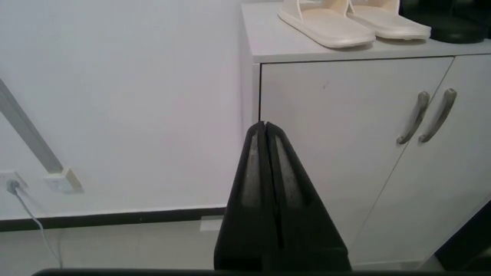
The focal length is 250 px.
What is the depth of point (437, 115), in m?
0.41
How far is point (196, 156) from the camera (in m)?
0.83
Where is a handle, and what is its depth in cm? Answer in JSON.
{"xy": [450, 93], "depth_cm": 38.0}
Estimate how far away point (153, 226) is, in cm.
101.6
